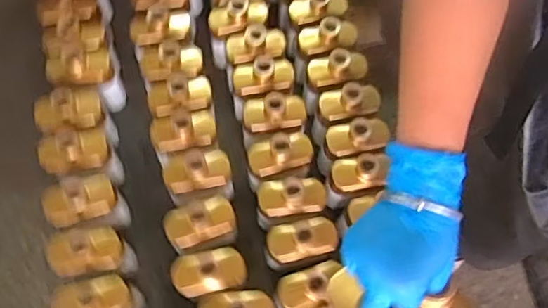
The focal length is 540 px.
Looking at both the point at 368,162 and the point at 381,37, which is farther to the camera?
the point at 381,37

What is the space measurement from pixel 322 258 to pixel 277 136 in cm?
22.0

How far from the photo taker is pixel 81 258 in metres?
0.83

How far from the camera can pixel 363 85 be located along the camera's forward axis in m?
0.99

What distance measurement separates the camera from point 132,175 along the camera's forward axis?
3.443 ft

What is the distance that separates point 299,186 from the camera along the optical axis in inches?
34.77

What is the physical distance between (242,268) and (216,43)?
44.9 centimetres

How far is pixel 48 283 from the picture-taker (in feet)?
3.49

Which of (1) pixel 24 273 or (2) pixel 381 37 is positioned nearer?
(1) pixel 24 273

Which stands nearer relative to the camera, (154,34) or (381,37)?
(154,34)

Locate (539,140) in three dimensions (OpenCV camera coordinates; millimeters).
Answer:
(290, -15, 585)

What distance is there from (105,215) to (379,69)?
0.71 m

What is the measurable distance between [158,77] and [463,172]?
2.244ft

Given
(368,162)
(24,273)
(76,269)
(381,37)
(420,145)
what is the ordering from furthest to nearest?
(381,37)
(24,273)
(368,162)
(76,269)
(420,145)

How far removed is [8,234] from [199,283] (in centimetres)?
49.0

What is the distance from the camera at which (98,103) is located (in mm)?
962

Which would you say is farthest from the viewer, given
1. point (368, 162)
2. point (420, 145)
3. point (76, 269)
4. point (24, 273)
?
point (24, 273)

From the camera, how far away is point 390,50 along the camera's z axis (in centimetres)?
126.3

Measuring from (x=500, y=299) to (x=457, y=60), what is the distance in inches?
34.22

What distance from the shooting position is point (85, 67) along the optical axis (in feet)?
3.27

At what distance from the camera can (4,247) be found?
3.527 feet

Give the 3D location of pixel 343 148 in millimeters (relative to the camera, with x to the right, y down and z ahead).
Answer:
(122, -11, 944)

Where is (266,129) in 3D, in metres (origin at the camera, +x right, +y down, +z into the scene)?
(-0.013, -0.044, 0.950)
